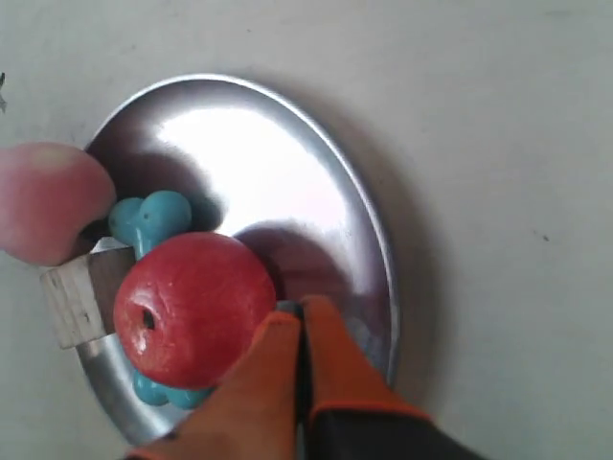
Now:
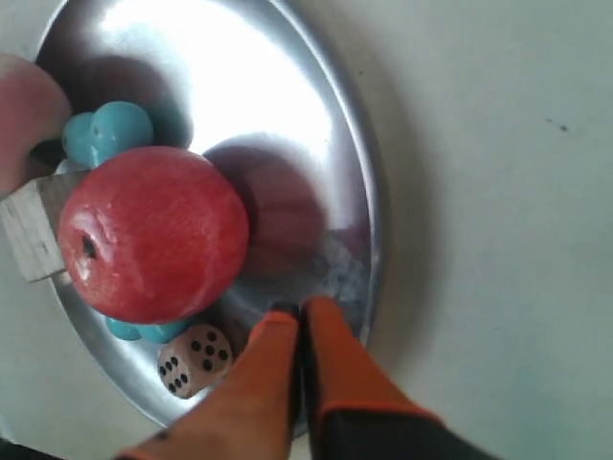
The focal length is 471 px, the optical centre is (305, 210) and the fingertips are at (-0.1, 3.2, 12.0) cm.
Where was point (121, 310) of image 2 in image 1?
[171, 376]
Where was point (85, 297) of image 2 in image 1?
[137, 363]
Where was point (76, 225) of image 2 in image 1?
[136, 300]
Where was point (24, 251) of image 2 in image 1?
[64, 319]
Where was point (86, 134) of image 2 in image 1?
[134, 217]
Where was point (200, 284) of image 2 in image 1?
[240, 353]
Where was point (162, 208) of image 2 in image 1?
[214, 287]
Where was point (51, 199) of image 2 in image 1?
[96, 273]
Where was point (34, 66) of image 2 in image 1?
[88, 157]
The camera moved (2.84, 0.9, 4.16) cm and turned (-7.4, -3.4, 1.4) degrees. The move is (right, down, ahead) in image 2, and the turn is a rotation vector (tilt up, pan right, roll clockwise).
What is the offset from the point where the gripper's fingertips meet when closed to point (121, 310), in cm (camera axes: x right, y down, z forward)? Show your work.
Same point in image 1: (171, 376)
Lens distortion: small
Without the rotation = (171, 376) rotated by (7.4, 3.4, -1.4) degrees = (208, 311)
Disparity in x = 208 − 121 = 87 px
Pixels from centre = 208 − 305 = -97 px
Depth = (focal length × move right − pixels from centre × move ahead) / disparity = (471 × 2.84 − (-97) × 4.16) / 87 = (1337.64 − (-403.52)) / 87 = 1741.16 / 87 = 20.0 cm
Right of the camera = (x − centre x) × depth / focal length = (121 − 305) × 20.0 / 471 = -7.8 cm
Down from the camera = (y − centre y) × depth / focal length = (310 − 210) × 20.0 / 471 = 4.2 cm
Offset = (right, down, depth) − fingertips = (-7.8, 4.2, 20.0) − (-0.1, 3.2, 12.0) = (-7.7, 1.0, 8.0) cm
Would the fingertips close on that exact spot? no
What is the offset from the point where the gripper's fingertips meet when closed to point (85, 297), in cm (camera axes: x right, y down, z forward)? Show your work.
Same point in image 1: (137, 363)
Lens distortion: small
Without the rotation = (137, 363) rotated by (7.4, 3.4, -1.4) degrees = (176, 299)
Disparity in x = 176 − 85 = 91 px
Pixels from centre = 176 − 305 = -129 px
Depth = (focal length × move right − pixels from centre × move ahead) / disparity = (471 × 2.84 − (-129) × 4.16) / 91 = (1337.64 − (-536.64)) / 91 = 1874.28 / 91 = 20.6 cm
Right of the camera ≈ -9.5 cm
Down from the camera ≈ 3.8 cm
Offset = (right, down, depth) − fingertips = (-9.5, 3.8, 20.6) − (-0.1, 3.2, 12.0) = (-9.4, 0.6, 8.6) cm
Would the fingertips close on that exact spot? no
